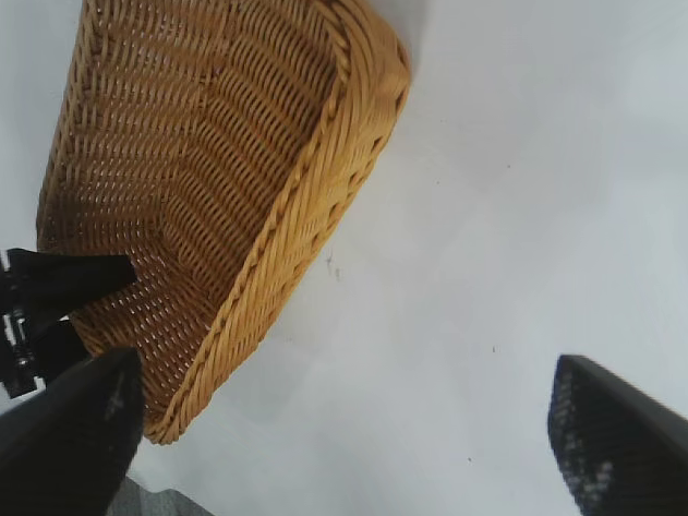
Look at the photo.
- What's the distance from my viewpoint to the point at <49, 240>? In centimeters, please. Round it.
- 36 cm
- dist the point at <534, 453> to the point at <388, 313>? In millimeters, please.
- 100 mm
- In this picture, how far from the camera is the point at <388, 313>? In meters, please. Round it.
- 0.31 m
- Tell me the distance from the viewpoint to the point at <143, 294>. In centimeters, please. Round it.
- 38 cm
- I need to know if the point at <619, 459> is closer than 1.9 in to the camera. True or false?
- false
